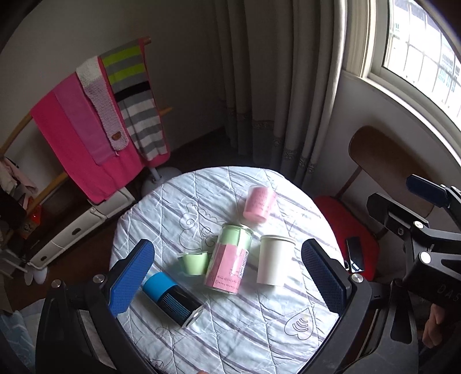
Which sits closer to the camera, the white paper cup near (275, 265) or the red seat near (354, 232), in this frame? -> the white paper cup
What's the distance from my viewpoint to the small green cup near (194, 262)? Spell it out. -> twelve inches
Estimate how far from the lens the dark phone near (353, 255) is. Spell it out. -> twenty-two inches
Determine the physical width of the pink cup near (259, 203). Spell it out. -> two inches
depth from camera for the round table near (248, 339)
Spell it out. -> ten inches
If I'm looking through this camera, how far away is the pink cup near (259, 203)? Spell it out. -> fifteen inches
